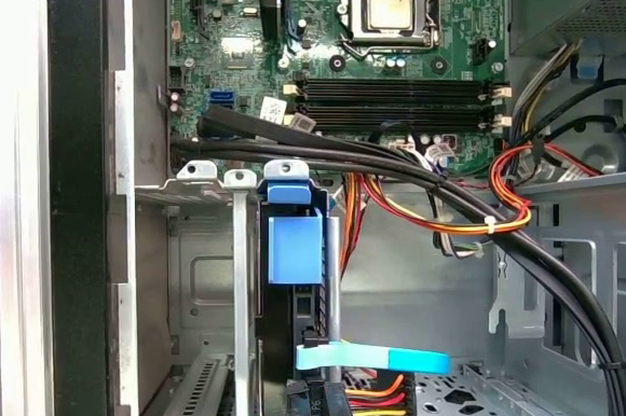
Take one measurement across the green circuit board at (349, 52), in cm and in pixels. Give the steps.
Physical span ≈ 24.5 cm
Edge pixels: (169, 52), (504, 52)
Apparent span = 504 - 169 = 335 px
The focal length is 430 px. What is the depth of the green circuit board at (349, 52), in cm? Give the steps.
Distance from the camera = focal length * physical span / apparent span = 430 * 24.5 / 335 = 31.4 cm
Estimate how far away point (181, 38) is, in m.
0.30
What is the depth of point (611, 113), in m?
0.33
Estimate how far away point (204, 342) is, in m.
0.32
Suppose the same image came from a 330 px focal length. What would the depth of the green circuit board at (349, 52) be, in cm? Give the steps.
Distance from the camera = focal length * physical span / apparent span = 330 * 24.5 / 335 = 24.1 cm
